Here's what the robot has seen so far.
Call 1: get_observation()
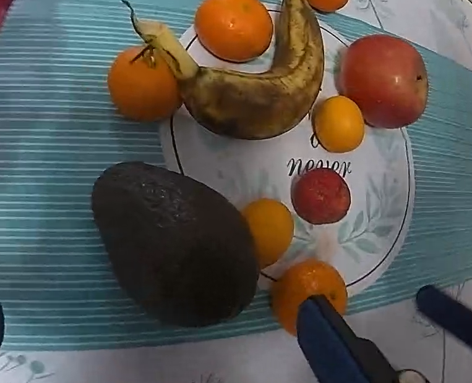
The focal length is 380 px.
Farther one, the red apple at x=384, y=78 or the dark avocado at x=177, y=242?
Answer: red apple
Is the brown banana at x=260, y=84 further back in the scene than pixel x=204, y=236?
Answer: yes
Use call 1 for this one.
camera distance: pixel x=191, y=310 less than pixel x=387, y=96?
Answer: yes
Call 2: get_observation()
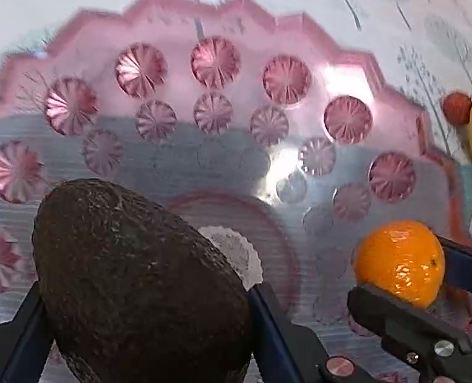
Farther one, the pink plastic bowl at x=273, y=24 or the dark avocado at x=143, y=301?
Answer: pink plastic bowl
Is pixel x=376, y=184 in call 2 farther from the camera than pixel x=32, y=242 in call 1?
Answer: yes
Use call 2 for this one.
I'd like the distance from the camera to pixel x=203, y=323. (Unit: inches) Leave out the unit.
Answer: 3.5
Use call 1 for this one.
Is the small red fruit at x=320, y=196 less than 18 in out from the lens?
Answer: yes
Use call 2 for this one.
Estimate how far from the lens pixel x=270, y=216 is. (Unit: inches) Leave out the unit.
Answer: 8.8
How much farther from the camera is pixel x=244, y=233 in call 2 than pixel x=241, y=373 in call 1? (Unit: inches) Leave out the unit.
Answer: 1.2
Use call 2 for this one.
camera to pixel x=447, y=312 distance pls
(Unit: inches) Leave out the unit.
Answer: 7.1
